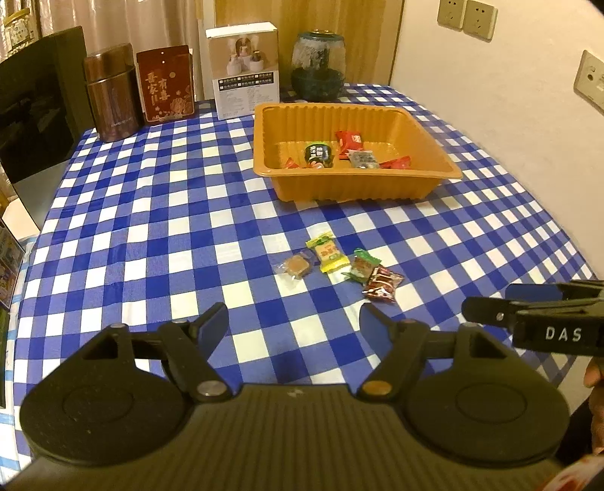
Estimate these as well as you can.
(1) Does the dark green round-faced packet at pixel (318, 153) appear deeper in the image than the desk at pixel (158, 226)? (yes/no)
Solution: yes
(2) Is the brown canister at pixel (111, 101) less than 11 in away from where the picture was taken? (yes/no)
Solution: no
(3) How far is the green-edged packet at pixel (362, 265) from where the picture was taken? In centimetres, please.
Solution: roughly 28.7 cm
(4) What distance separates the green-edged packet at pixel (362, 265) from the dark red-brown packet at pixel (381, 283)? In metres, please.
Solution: roughly 0.030 m
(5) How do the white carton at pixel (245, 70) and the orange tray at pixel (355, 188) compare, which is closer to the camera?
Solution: the orange tray
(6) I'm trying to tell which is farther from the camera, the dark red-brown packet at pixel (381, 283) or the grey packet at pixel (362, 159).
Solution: the grey packet
